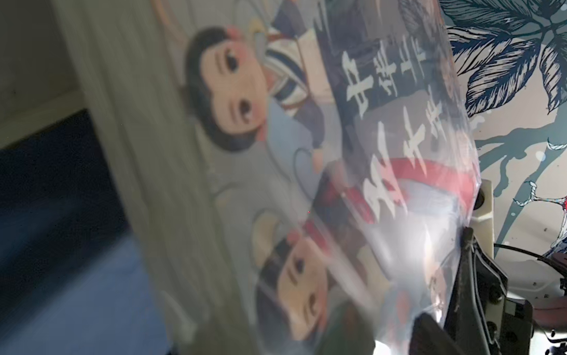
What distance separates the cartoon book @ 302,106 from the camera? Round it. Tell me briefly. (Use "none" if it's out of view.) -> Somewhere near 8 centimetres.
